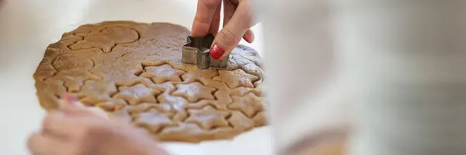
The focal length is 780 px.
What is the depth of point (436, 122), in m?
0.640
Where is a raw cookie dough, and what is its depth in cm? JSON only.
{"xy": [154, 80], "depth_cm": 107.0}
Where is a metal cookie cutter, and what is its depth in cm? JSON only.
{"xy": [201, 53], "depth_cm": 111.2}
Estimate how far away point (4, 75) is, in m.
1.058
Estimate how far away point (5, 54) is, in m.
1.107
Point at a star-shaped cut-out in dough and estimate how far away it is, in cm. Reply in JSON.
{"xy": [137, 94], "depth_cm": 102.2}
